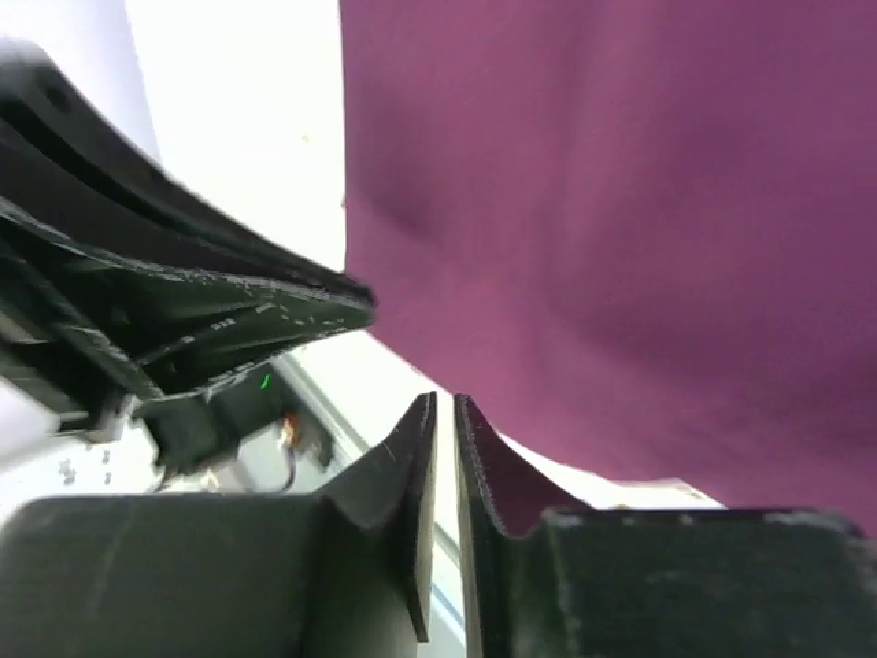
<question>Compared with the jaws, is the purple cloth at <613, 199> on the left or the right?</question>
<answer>Right.</answer>
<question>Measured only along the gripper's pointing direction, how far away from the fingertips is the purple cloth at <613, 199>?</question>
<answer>Around 4.5 cm.</answer>
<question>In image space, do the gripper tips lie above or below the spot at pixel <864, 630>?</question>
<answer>Above.</answer>
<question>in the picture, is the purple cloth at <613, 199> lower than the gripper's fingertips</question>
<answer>No.</answer>
